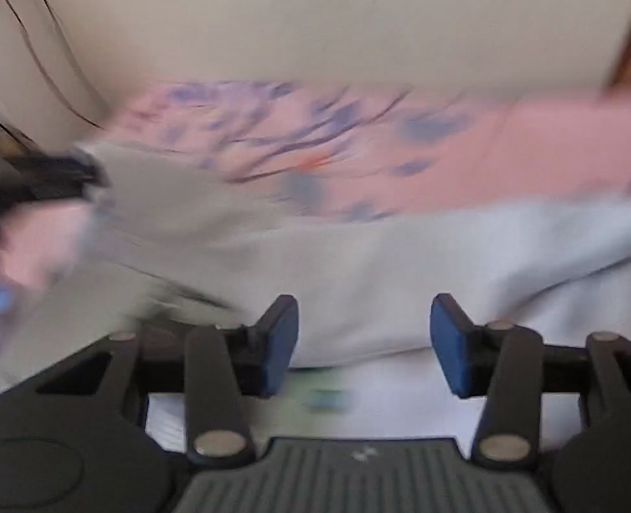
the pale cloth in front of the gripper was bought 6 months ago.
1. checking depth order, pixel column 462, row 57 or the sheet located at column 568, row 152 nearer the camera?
The sheet located at column 568, row 152.
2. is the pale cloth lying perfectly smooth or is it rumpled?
it's rumpled, with some creases and folds in it.
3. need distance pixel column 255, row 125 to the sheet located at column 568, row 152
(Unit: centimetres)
28.4 centimetres.
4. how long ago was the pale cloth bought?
6 months ago
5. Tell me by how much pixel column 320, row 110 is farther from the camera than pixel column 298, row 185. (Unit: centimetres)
6.3 centimetres.
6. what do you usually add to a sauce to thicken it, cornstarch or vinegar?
cornstarch
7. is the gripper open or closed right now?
it's open
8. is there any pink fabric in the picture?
yes, there is
